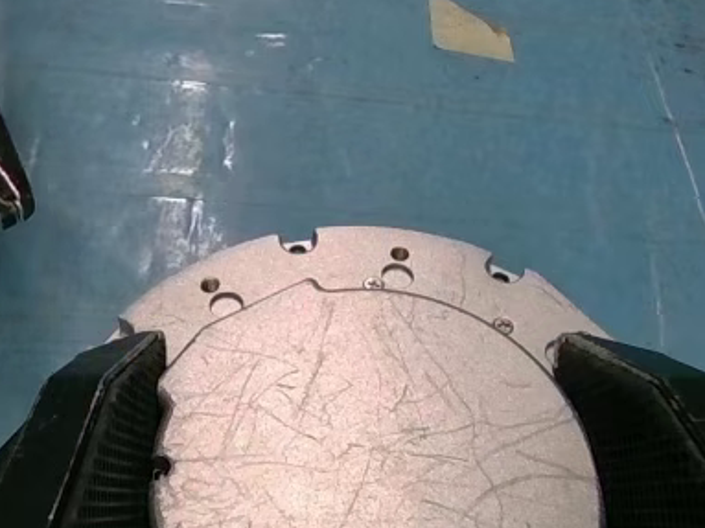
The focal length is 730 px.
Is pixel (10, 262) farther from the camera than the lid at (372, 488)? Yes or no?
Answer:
yes
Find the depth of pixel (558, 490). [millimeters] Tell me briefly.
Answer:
From the lens, pixel (558, 490) is about 82 mm away.
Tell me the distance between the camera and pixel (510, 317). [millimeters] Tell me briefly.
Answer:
Measured from the camera, pixel (510, 317) is 107 mm away.
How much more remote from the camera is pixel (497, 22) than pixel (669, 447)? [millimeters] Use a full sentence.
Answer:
Taking pixel (669, 447) as the reference, pixel (497, 22) is farther away by 154 mm.
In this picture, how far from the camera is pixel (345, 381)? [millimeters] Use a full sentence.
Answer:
Relative to the camera, pixel (345, 381) sits at a depth of 91 mm.
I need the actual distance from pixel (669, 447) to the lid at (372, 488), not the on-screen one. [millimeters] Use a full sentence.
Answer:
Going straight from pixel (669, 447) to the lid at (372, 488) covers 31 mm.
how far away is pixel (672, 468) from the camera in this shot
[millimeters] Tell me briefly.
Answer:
The scene depth at pixel (672, 468) is 75 mm.
